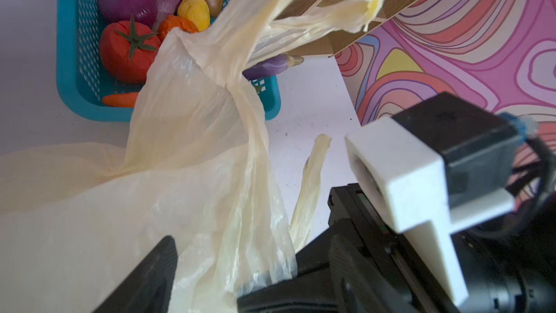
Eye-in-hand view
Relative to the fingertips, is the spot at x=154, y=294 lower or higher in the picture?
lower
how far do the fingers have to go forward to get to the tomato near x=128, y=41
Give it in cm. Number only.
23.2
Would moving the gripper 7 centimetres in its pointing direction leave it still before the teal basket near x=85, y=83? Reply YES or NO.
YES
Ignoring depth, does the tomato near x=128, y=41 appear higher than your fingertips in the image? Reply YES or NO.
YES
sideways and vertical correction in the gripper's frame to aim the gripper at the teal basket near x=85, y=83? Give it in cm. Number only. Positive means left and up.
(+17.1, +2.3)
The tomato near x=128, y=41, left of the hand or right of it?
left
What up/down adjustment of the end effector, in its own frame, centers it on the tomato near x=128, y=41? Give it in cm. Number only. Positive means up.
+5.3
